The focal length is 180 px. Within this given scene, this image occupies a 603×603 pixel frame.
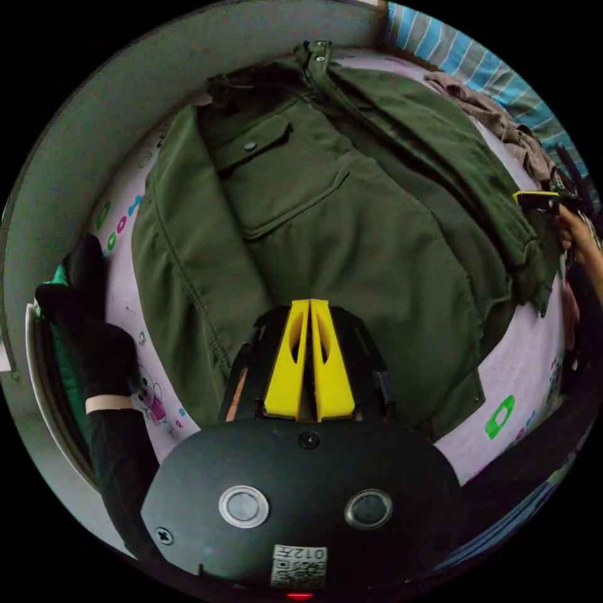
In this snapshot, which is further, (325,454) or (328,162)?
(328,162)

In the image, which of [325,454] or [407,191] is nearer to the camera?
[325,454]

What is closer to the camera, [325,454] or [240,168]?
[325,454]

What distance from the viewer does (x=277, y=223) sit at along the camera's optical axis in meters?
0.162

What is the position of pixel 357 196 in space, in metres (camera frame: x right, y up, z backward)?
(0.053, 0.113, -0.155)

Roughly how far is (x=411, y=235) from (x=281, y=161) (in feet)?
0.556

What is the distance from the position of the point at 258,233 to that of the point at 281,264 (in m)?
0.040

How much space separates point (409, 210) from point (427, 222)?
0.073 feet

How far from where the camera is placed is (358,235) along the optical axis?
15.6cm

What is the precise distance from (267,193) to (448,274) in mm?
209

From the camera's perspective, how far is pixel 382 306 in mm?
152

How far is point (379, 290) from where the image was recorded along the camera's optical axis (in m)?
0.155

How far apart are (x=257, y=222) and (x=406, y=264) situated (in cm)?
15.3

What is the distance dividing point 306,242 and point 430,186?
0.553ft

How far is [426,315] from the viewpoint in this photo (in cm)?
15.0

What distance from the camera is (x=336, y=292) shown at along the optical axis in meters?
0.160

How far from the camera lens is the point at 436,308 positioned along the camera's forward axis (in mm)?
147

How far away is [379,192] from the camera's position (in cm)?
15.3

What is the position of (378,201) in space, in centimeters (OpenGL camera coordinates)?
(7.5, 10.8, -15.3)

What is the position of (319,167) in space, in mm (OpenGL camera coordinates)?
(15, 156, -161)

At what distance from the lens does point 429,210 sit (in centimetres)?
14.4
